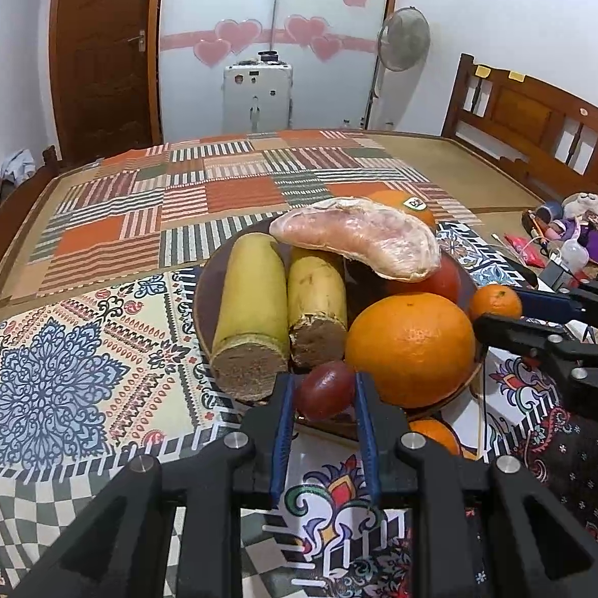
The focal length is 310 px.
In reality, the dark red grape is 1 inch wide.
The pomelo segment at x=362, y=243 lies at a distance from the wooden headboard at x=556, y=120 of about 54 inches.
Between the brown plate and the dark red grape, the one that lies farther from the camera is the brown plate.
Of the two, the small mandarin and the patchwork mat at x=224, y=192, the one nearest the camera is the small mandarin.
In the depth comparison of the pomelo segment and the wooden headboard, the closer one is the pomelo segment.
